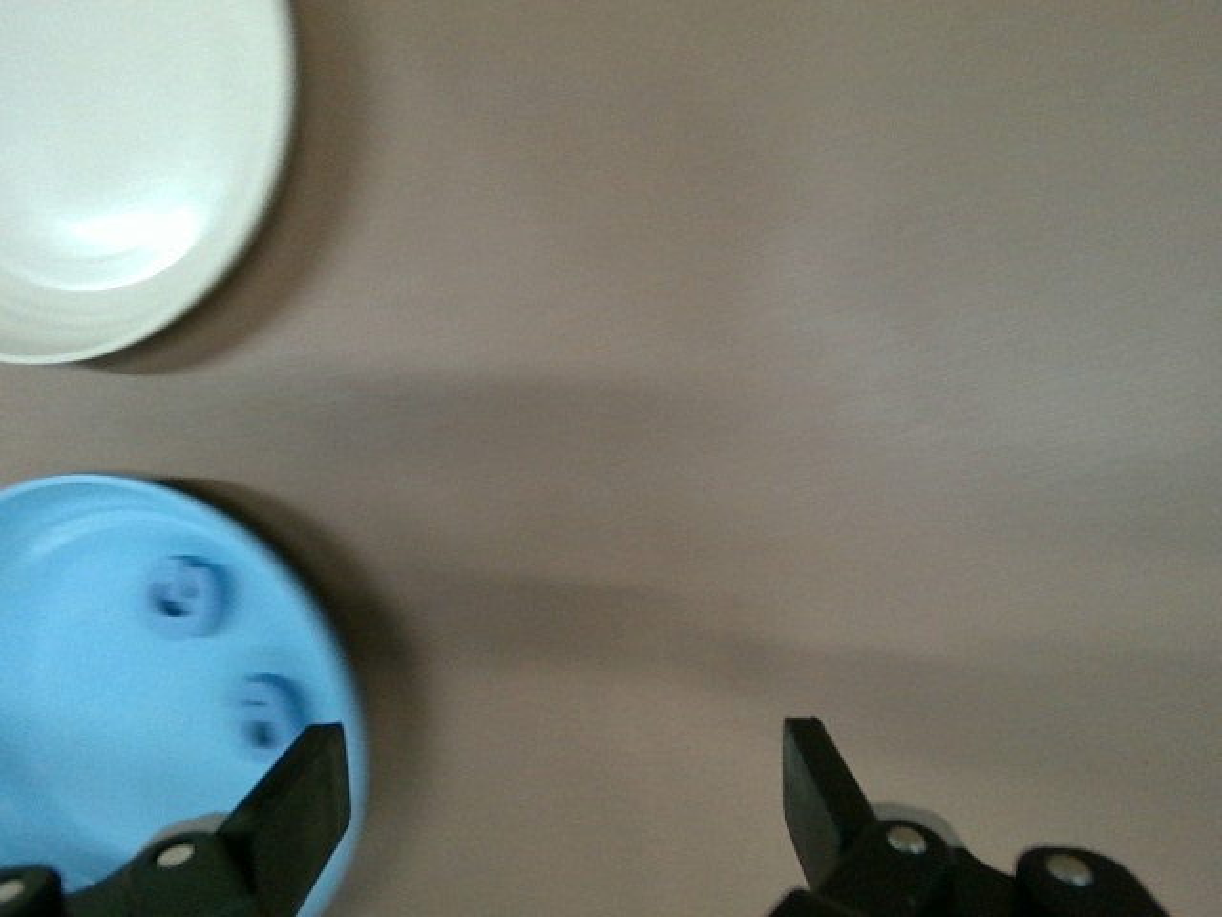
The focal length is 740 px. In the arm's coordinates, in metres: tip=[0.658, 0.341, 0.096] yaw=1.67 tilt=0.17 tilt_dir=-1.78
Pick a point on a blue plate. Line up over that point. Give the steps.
Blue plate: pixel (77, 765)
Spot straight below the gripper: (626, 613)
Offset right in the picture: about -0.224 m
Offset up in the picture: about -0.069 m
Picture right, in the arm's axes = (cos(yaw), sin(yaw)) = (cos(1.67), sin(1.67)) = (-0.099, 0.995)
Picture up, in the arm's axes = (-sin(yaw), cos(yaw)) = (-0.995, -0.099)
Move = offset right * picture right + offset up * picture up = -0.224 * (-0.099, 0.995) + (-0.069) * (-0.995, -0.099) = (0.091, -0.216) m
New position = tip + move = (0.658, 0.341) + (0.091, -0.216) = (0.749, 0.125) m
Length of the move = sqrt(0.091^2 + (-0.216)^2) = 0.234 m
Lined up before the move (within 0.02 m)? 0.234 >= 0.02, so no
